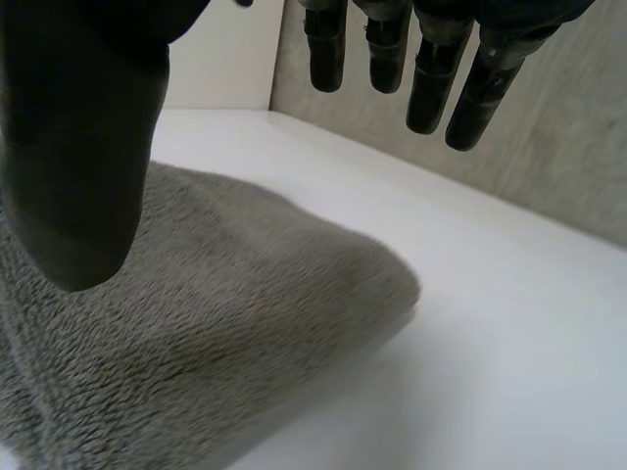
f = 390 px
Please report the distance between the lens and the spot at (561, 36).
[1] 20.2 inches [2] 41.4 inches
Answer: [1]
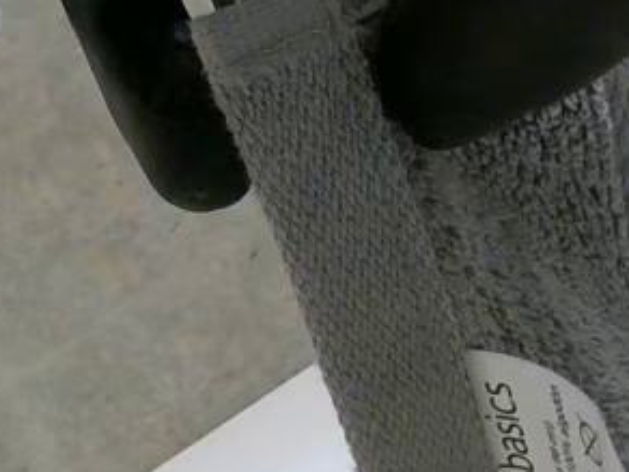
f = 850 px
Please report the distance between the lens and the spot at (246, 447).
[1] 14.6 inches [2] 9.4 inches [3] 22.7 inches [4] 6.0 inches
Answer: [3]
